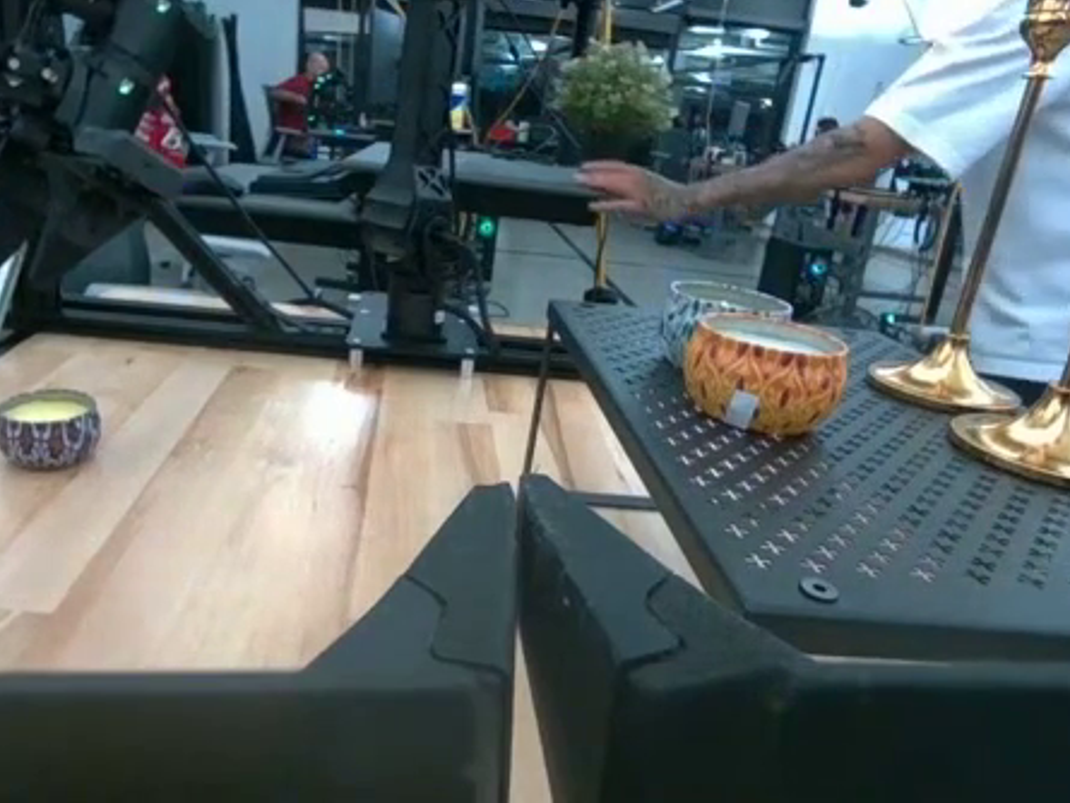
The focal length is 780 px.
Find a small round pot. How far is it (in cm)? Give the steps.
Position in the image: (765, 373)
Edge pixels: (687, 360), (842, 391)
Size in pixels = sqrt((842 - 687)^2 + (391 - 360)^2) = 158 px
Physical size: about 5.9 cm
Depth = focal length * physical size / size in pixels = 780 * 5.9 / 158 = 29.1 cm
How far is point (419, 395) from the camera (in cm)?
69.1
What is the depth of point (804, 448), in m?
0.297
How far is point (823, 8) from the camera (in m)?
4.044
